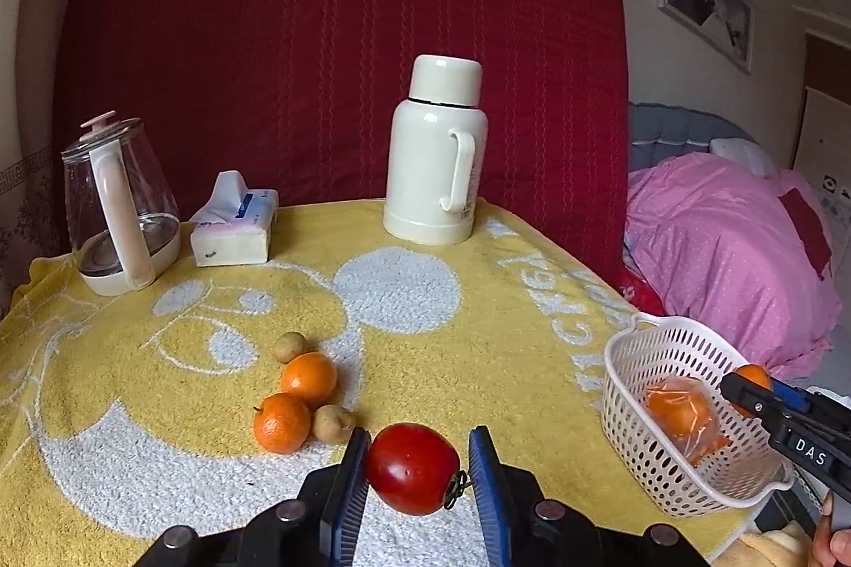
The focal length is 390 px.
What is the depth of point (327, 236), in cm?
47.7
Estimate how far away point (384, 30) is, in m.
0.735
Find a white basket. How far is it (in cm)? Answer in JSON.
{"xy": [678, 357], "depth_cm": 29.9}
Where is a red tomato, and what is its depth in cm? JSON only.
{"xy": [411, 464], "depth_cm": 10.4}
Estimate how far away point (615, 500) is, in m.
0.228
